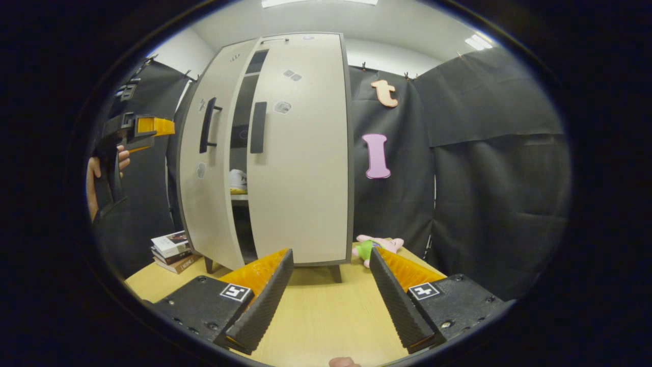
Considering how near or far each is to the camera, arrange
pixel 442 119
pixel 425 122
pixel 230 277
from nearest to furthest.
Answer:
pixel 230 277 < pixel 442 119 < pixel 425 122

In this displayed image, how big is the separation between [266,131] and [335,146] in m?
0.17

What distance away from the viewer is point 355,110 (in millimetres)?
882

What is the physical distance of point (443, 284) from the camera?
2.32 inches

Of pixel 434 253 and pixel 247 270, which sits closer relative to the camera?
pixel 247 270

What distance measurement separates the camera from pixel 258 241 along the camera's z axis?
367mm

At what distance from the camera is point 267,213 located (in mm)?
366

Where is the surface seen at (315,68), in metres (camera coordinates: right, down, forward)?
(-0.032, -0.393, 0.351)

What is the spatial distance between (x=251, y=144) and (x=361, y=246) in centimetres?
54.2

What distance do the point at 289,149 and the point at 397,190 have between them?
2.617ft

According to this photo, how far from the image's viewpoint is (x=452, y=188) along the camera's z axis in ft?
2.64

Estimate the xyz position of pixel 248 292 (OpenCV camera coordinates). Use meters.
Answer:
(-0.043, 0.066, 0.064)

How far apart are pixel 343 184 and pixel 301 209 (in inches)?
4.87

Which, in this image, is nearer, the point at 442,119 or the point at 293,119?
the point at 293,119

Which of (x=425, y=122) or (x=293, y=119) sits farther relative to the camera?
(x=425, y=122)

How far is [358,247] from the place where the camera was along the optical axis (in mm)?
595

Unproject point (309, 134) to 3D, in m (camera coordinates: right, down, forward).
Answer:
(-0.041, -0.145, 0.369)

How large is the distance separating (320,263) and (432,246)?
1.04 meters

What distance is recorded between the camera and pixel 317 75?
35.5 cm

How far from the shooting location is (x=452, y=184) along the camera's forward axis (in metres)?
0.80

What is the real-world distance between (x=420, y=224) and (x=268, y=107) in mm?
1160

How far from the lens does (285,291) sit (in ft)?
1.25

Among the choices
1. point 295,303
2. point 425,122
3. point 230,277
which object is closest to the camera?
point 230,277
